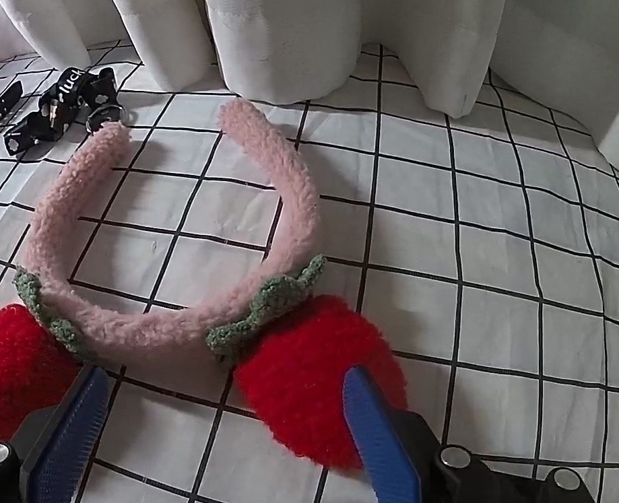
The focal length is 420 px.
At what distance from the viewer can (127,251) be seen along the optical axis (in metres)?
0.196

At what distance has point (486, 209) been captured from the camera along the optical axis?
219mm

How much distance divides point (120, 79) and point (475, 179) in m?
0.261

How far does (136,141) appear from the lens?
24.1cm

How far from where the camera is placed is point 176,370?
16.5 centimetres

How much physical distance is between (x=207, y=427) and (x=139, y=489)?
0.039m

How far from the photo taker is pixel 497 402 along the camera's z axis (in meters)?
0.162

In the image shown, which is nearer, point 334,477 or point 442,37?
point 334,477

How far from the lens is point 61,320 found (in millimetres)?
137

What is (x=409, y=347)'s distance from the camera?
0.175 metres

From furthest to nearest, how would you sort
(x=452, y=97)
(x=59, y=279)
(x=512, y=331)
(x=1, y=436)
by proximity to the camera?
(x=452, y=97), (x=512, y=331), (x=59, y=279), (x=1, y=436)

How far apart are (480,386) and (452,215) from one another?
0.091m

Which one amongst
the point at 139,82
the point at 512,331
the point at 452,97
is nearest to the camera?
the point at 512,331

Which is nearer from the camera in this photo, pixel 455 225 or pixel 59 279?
pixel 59 279

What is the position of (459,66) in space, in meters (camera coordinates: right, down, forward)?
(0.095, -0.110, 0.223)

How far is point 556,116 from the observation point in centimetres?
27.5

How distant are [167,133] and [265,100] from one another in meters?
0.067

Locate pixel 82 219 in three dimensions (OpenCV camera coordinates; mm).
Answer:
(-125, -19, 206)

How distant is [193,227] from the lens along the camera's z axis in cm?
20.5

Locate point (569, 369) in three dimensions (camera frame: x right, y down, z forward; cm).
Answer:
(13.1, 5.3, 17.0)

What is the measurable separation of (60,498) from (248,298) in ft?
0.320

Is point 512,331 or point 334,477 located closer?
point 334,477

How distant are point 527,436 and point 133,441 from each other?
171mm
